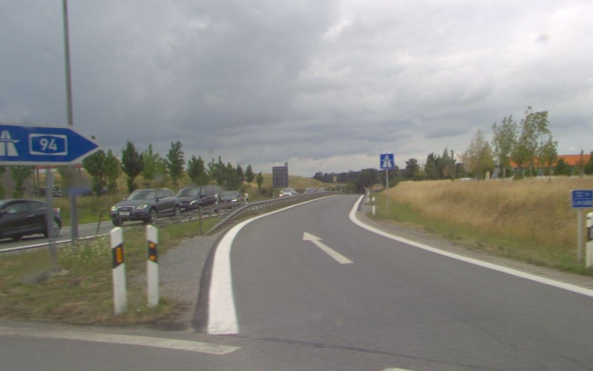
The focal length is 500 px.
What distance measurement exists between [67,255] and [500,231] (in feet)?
42.0

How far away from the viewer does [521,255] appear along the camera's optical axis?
10144mm

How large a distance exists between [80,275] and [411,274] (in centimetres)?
614

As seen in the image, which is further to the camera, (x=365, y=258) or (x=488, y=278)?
(x=365, y=258)

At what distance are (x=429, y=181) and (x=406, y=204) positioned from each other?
16.0 m

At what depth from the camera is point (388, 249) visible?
11795 millimetres

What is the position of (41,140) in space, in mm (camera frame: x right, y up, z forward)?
(-4831, 817, 10008)

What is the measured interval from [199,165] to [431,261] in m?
63.4

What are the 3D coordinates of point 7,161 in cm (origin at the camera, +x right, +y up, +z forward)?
(-527, 42, 967)

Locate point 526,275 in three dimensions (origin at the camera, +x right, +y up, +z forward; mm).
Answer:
(3876, -1449, 8114)

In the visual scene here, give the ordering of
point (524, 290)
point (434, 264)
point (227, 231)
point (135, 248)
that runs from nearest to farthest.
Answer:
point (524, 290) < point (434, 264) < point (135, 248) < point (227, 231)

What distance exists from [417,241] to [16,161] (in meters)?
9.47

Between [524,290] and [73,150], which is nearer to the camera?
[524,290]

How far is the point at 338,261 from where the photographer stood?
10.0 meters

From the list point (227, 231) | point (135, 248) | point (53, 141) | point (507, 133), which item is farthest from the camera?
point (507, 133)

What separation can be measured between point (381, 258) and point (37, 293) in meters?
6.11

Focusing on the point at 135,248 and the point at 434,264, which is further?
the point at 135,248

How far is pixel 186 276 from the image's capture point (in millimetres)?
8825

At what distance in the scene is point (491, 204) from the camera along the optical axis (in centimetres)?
2265

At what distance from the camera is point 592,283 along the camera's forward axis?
7275 mm

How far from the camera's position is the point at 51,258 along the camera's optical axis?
11.6m

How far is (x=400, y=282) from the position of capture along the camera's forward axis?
7747mm

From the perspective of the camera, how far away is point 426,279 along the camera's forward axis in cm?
790
